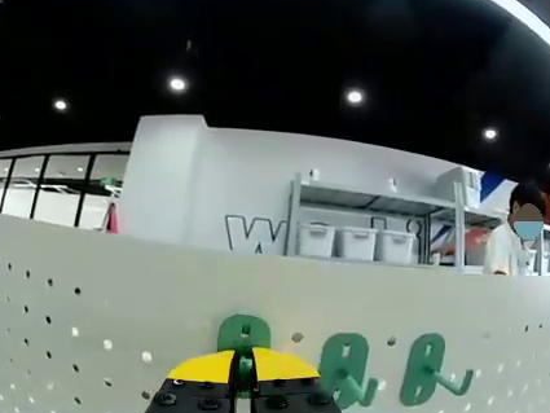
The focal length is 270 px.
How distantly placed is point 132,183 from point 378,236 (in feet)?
7.51

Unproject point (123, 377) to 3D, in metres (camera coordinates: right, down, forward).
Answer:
(-0.083, 0.096, 0.114)

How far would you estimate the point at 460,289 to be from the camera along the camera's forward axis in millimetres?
129

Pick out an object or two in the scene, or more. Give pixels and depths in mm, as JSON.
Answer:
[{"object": "green hook", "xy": [245, 350], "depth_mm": 118}]

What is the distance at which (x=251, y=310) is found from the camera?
0.13m

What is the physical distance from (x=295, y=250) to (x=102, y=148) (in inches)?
124.66

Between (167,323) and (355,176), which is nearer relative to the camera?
(167,323)

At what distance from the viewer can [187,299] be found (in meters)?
0.13

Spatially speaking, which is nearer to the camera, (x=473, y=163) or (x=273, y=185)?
(x=273, y=185)

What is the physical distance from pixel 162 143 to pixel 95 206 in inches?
57.70

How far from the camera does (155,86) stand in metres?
2.63

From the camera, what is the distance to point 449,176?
242.9 cm

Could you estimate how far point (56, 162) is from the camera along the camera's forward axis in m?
3.23

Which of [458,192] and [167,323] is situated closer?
[167,323]

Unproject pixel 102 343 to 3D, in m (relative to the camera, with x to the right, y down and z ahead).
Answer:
(-0.096, 0.078, 0.118)

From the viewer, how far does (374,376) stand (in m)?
0.12

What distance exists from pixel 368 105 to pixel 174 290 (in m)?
2.96

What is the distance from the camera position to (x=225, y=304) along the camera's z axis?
126mm
